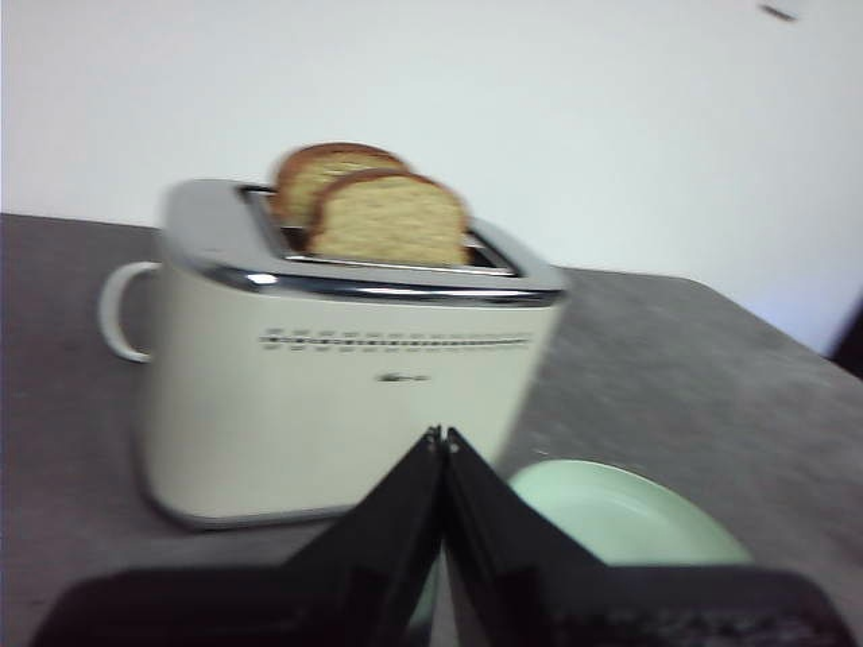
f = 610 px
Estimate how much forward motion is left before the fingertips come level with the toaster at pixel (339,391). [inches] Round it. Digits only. 8
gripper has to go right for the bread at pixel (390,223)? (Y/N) N
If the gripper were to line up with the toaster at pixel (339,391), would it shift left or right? left
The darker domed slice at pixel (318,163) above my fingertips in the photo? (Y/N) Y
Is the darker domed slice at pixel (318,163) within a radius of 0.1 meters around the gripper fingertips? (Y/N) N
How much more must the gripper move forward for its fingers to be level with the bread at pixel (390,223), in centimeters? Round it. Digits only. 24
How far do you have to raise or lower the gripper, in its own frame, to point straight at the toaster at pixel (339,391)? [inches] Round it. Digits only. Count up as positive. -3
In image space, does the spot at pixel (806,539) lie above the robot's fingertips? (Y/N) N
